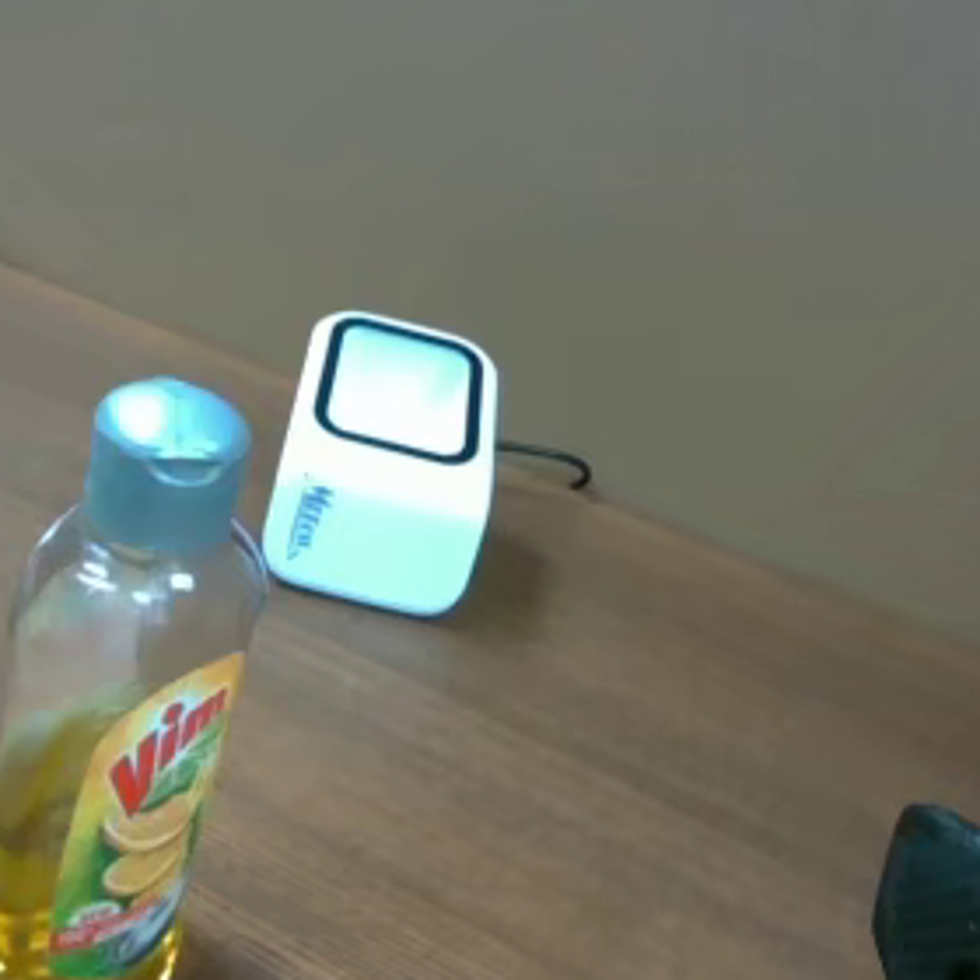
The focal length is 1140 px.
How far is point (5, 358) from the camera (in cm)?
62.0
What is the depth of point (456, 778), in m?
0.396
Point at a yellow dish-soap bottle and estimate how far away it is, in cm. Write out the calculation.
Location: (145, 572)
Edge pixels: (0, 690), (221, 745)
Span in the image = √((221 - 0)² + (745 - 690)²) = 228 px
Real span ≈ 4.9 cm
Distance = focal length · real span / span in the image = 1140 · 4.9 / 228 = 24.5 cm
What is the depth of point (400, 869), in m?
0.353
